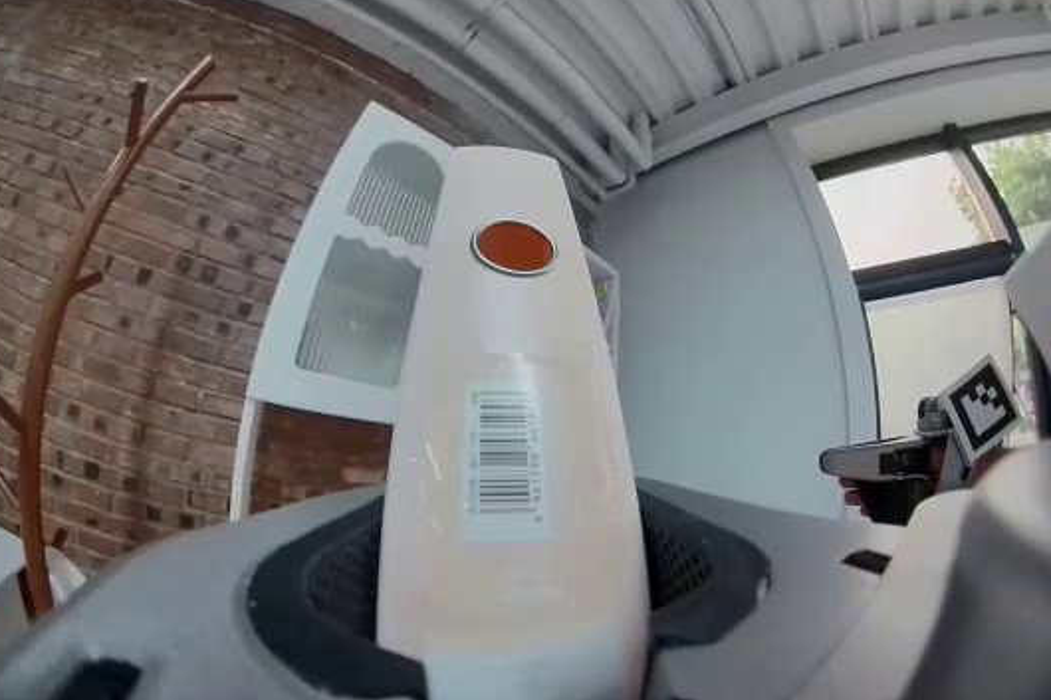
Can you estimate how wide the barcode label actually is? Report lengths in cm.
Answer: 2.1 centimetres
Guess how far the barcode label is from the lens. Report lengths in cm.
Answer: 8.7 centimetres
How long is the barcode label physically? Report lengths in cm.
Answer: 4.4 centimetres
